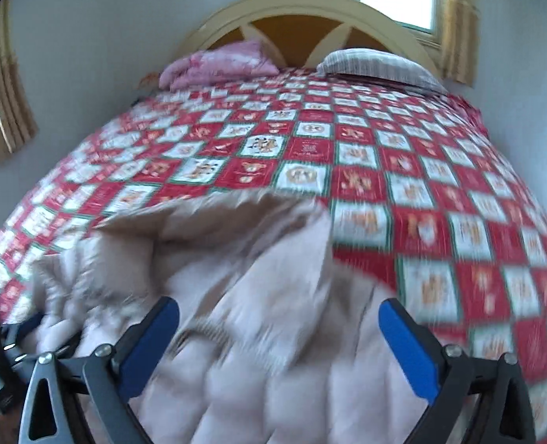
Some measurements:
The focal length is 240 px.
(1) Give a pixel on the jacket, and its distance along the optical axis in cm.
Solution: [252, 277], 20.8 centimeters
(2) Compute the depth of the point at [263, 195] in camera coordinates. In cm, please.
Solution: 24.9
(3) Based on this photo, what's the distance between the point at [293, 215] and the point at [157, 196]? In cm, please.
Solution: 24.7
